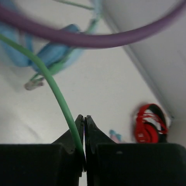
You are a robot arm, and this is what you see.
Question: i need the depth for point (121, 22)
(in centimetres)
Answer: Close to 60.5 centimetres.

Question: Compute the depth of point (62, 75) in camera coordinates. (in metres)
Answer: Roughly 0.440 metres.

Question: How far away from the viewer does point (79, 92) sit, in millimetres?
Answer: I'd say 467 millimetres.

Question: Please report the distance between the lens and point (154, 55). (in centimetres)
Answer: 63.3 centimetres.

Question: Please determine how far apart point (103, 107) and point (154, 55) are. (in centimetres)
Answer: Looks like 31.5 centimetres.

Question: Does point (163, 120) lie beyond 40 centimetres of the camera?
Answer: yes

